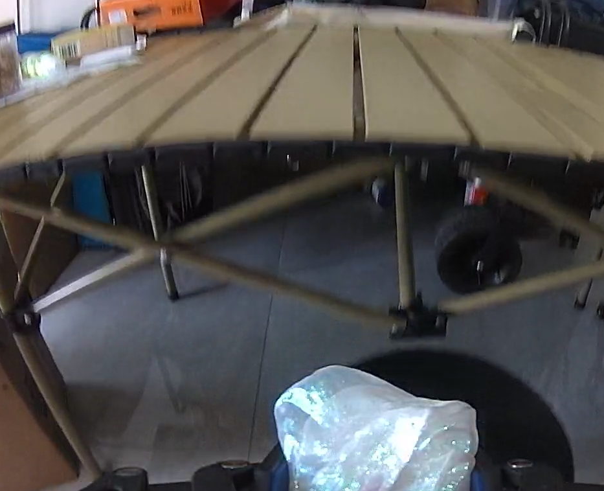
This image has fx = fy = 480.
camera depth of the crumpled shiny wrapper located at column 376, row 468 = 4 in
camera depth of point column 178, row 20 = 30 in
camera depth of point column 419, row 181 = 53 in
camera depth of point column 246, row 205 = 14 in
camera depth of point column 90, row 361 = 32 in
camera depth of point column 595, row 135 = 10 in
